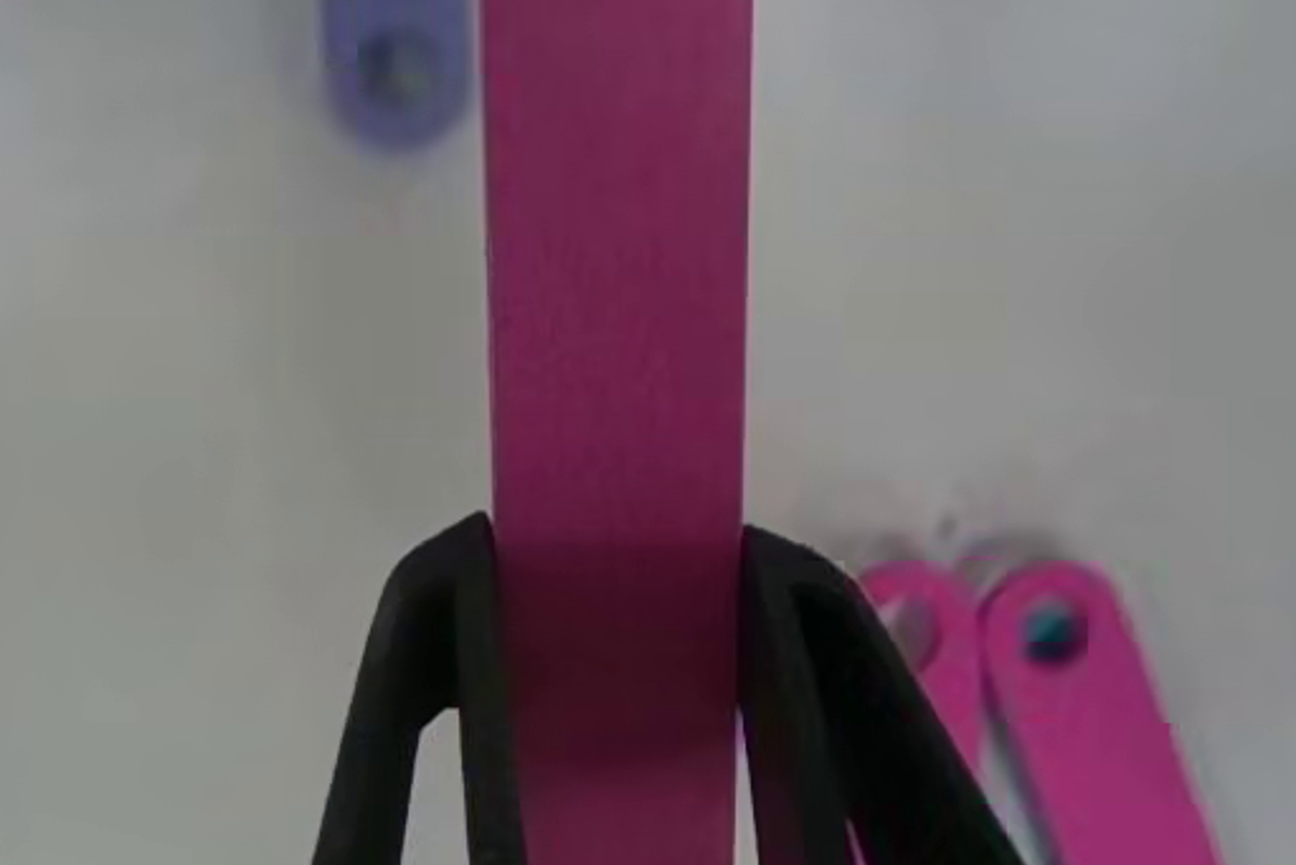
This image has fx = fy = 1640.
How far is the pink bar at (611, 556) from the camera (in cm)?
12.1
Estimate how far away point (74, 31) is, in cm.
19.9
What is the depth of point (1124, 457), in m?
0.22
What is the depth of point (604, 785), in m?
0.13
